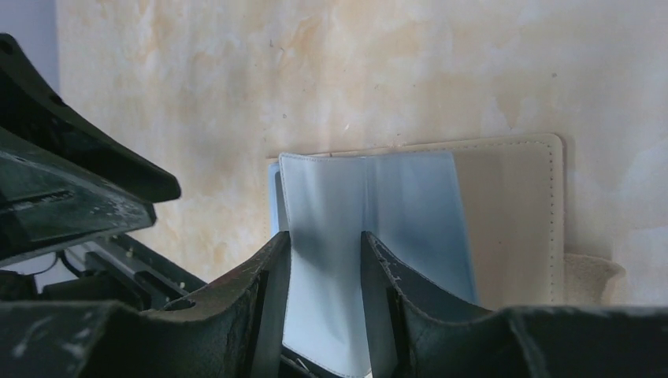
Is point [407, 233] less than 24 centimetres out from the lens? Yes.
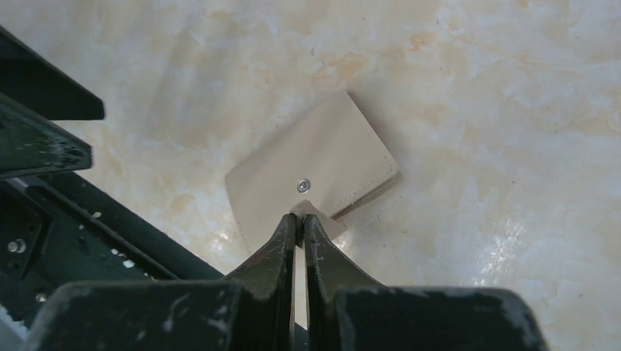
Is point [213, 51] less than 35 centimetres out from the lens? Yes.
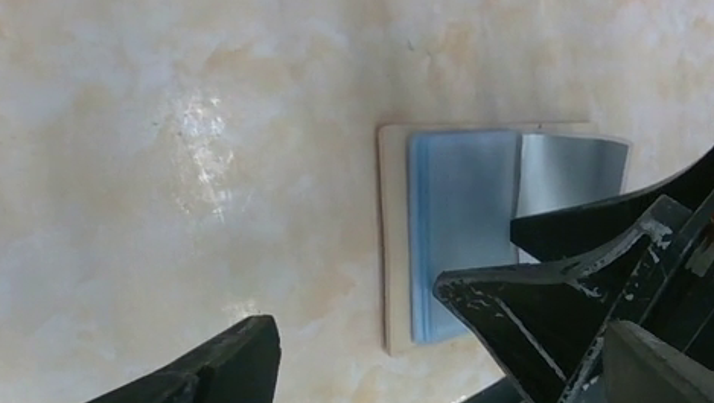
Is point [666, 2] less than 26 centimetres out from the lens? No.
